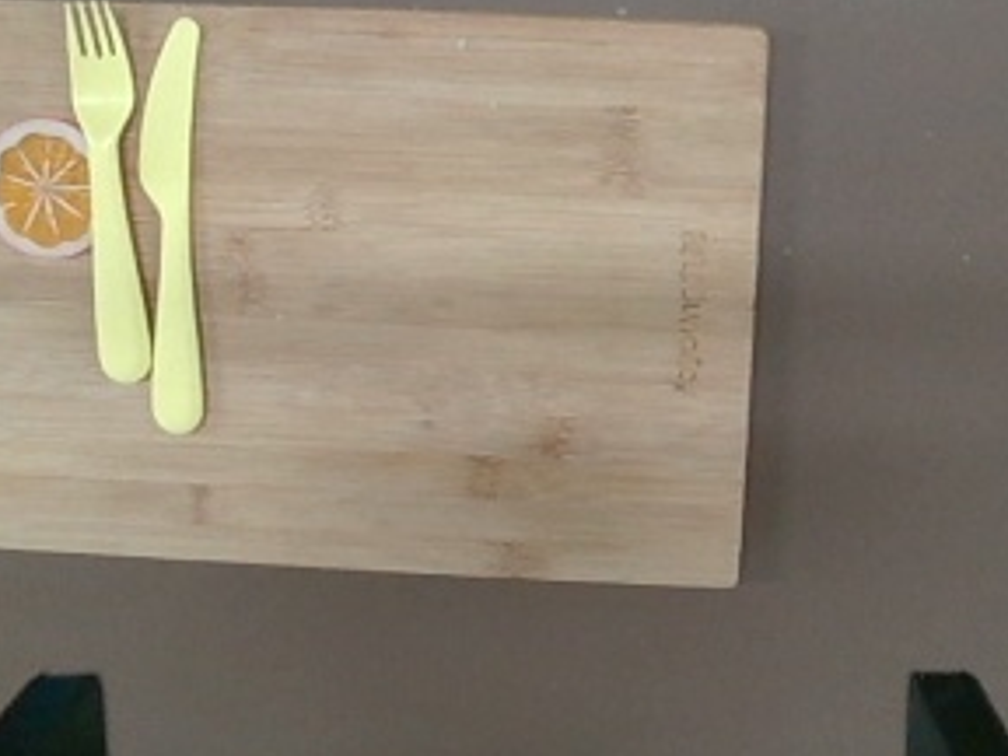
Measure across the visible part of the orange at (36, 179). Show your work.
Real size ≈ 5.5 cm
Opposite edges: (36, 120), (36, 253)
Size in pixels = 253 - 120 = 133 px
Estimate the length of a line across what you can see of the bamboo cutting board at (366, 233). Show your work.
Real size ≈ 23.2 cm
Opposite edges: (350, 569), (378, 13)
Size in pixels = √((378 - 350)² + (569 - 13)²) = 557 px
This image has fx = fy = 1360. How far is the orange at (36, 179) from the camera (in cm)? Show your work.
Distance from the camera = focal length × real size / size in pixels = 1360 × 5.5 / 133 = 56.2 cm
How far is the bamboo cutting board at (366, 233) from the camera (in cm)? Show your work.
Distance from the camera = focal length × real size / size in pixels = 1360 × 23.2 / 557 = 56.6 cm
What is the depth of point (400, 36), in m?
0.54
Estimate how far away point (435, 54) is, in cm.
54.1
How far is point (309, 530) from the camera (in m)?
0.57
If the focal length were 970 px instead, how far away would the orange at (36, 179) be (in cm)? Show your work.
Distance from the camera = focal length × real size / size in pixels = 970 × 5.5 / 133 = 40.1 cm
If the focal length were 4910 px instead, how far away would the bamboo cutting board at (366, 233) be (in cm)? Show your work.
Distance from the camera = focal length × real size / size in pixels = 4910 × 23.2 / 557 = 204.5 cm
